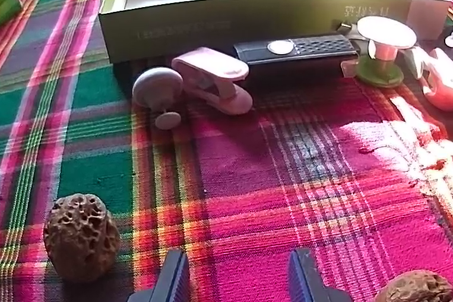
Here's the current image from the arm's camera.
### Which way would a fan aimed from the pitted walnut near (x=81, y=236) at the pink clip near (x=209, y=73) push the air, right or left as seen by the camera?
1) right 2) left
1) right

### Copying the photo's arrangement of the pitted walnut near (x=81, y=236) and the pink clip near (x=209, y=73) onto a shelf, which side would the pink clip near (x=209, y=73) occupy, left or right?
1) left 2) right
2) right

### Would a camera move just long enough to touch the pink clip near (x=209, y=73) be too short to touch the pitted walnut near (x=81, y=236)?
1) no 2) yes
1) no

